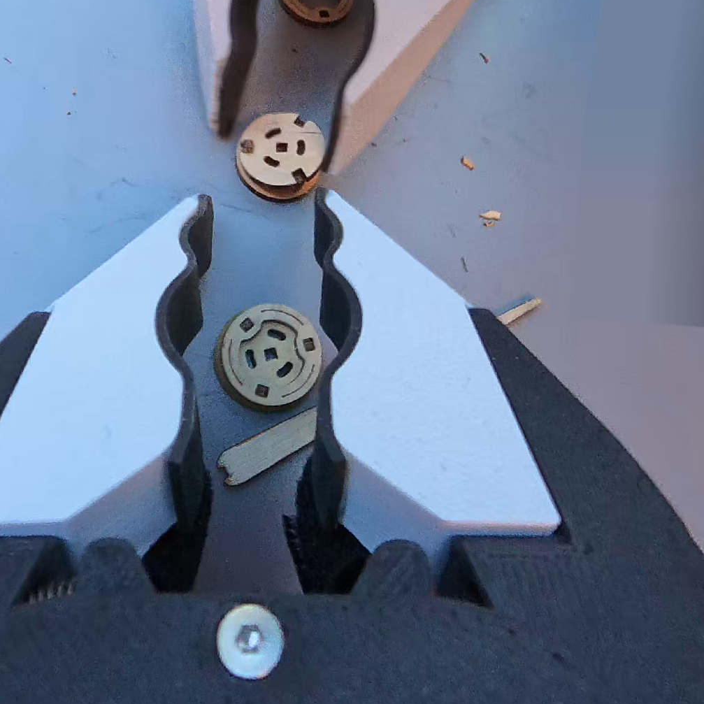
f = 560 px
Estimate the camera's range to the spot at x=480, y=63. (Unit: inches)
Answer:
Approximately 7.4 in.
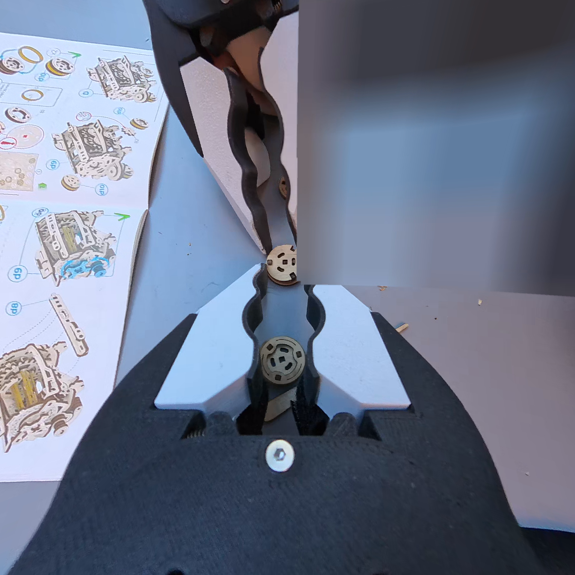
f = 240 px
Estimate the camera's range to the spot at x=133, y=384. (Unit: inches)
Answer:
Approximately 2.7 in.
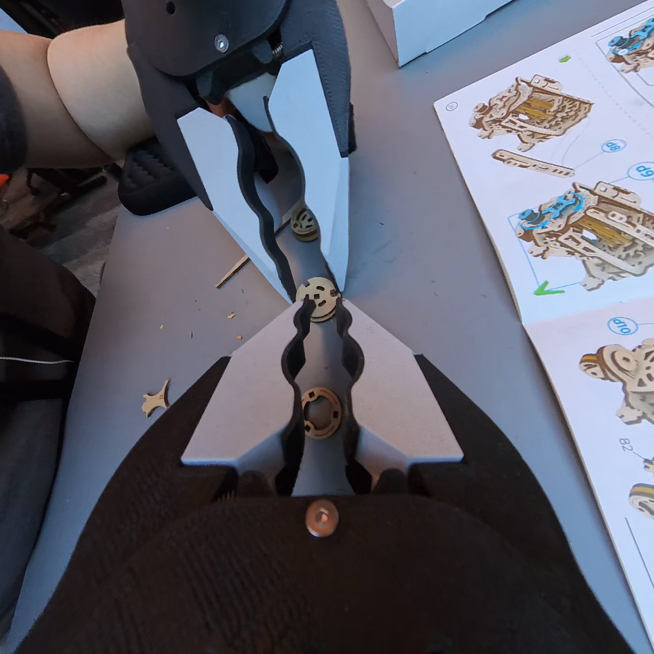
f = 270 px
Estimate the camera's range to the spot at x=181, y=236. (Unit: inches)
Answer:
Approximately 9.5 in.
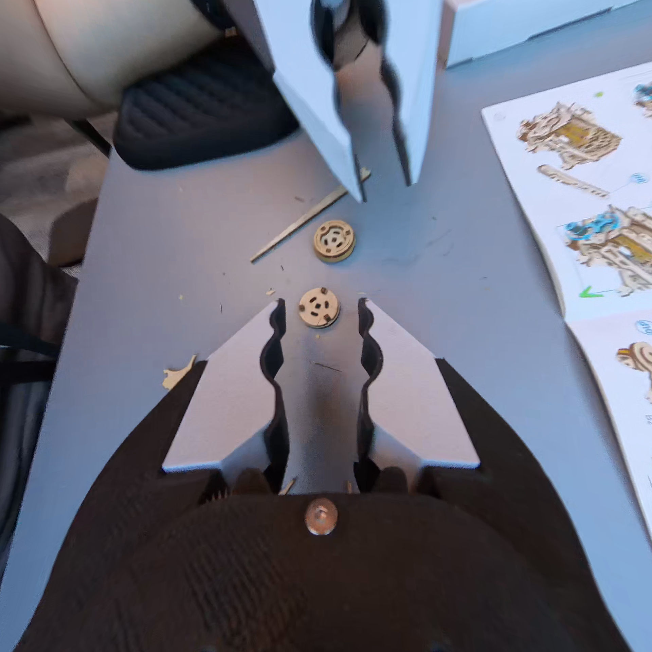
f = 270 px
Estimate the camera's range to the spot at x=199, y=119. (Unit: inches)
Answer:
Approximately 8.6 in.
